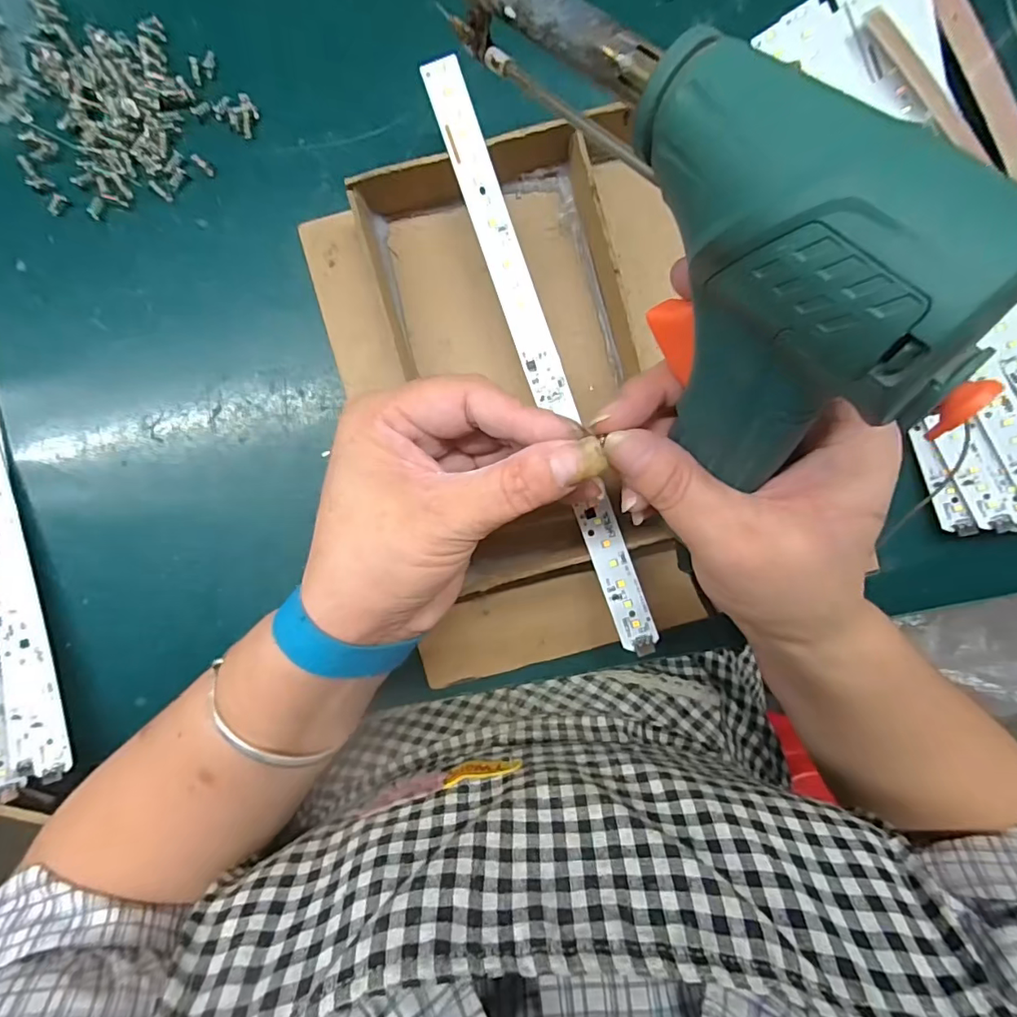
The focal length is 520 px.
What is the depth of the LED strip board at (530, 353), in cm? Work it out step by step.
Edge pixels: (434, 61), (642, 652)
Actual size ≈ 29.5 cm
Size in pixels = √((642 - 434)² + (652 - 61)²) = 627 px
Distance = focal length × actual size / size in pixels = 520 × 29.5 / 627 = 24.5 cm
